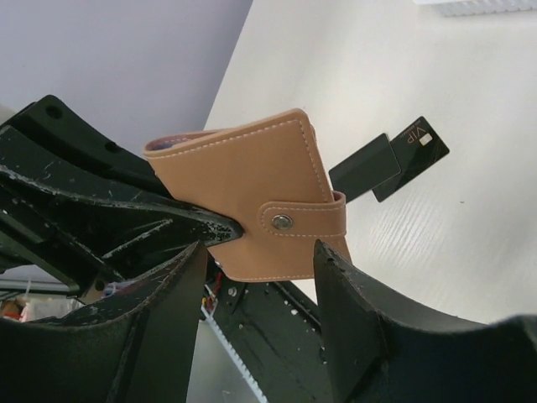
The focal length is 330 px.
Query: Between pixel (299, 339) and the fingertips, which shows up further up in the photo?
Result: The fingertips.
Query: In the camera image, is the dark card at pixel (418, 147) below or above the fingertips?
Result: Above.
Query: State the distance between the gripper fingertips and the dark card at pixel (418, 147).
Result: 252mm.
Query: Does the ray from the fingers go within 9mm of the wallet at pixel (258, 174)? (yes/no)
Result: No.
